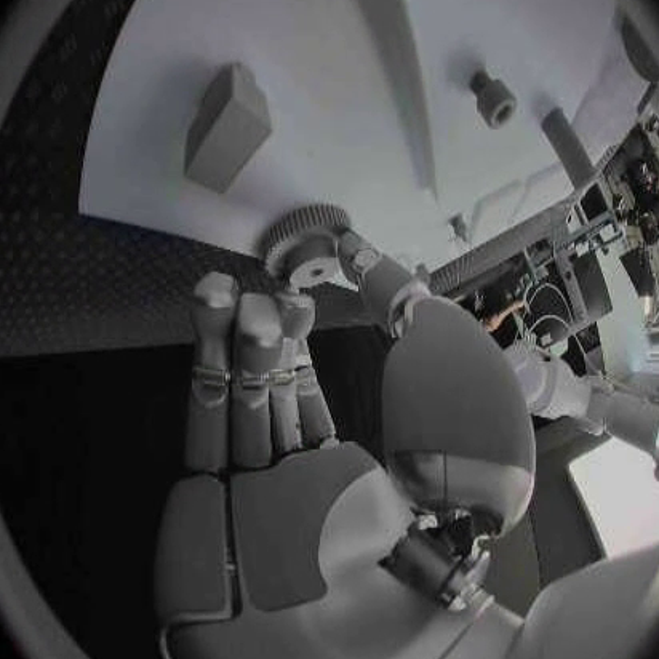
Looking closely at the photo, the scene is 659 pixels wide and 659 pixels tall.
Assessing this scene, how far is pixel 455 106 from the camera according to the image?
0.06 meters

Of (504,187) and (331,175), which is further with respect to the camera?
(504,187)

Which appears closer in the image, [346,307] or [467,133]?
[467,133]

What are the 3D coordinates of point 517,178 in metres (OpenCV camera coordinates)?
(0.169, -0.109, 0.130)

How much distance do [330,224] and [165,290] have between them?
12.2 centimetres

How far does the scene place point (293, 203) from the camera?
4.14 inches

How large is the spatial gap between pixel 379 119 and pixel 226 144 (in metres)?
0.07

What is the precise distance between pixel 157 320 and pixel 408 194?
0.22 m

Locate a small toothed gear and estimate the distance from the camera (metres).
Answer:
[303, 235], 0.116 metres

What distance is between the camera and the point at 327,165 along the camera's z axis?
89mm

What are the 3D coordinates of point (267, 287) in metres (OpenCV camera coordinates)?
(-0.055, -0.030, 0.188)

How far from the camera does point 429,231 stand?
0.618 ft

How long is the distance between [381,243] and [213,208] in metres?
0.14

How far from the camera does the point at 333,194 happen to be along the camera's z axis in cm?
10.8

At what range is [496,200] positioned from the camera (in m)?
0.15

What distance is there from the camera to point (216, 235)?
10.4 cm

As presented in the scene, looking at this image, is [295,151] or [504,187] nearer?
[295,151]

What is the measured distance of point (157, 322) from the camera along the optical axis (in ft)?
0.52
